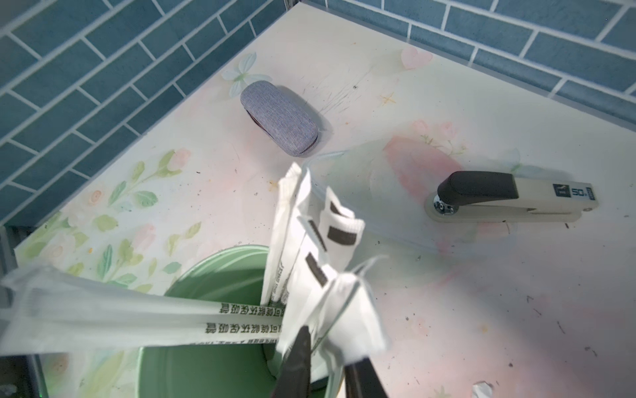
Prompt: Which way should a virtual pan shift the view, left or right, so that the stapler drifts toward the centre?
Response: right

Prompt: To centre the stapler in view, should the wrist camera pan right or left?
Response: right

